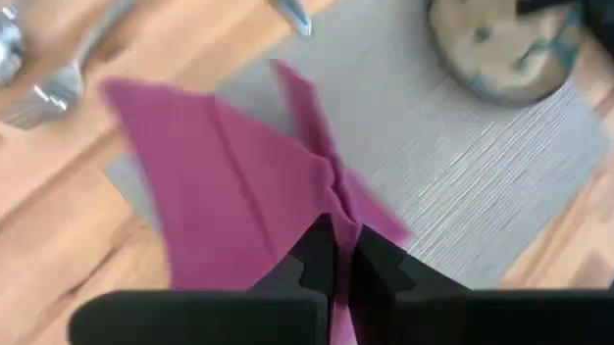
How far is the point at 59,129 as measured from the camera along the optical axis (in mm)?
275

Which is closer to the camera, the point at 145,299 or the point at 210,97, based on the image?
the point at 145,299

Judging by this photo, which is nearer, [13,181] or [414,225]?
[13,181]

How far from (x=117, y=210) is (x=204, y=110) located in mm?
118

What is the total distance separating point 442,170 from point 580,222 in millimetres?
215

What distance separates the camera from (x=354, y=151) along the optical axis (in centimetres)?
33.6

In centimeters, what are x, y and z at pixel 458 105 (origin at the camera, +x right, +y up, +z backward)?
(17.9, 7.9, -37.1)

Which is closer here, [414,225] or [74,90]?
[74,90]

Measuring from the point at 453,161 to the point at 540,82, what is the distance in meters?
0.17

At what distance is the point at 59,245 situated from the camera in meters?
0.27

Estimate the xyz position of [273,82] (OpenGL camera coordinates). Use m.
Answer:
(-0.034, 0.091, -0.322)

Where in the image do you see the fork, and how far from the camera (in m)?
[54,89], 0.276 m

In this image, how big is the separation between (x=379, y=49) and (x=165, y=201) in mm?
273

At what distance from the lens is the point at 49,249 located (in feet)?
0.88

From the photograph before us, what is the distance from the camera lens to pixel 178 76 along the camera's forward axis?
0.990ft

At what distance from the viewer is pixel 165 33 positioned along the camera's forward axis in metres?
0.30

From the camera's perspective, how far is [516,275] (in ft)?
1.22

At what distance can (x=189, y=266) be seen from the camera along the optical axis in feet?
0.94
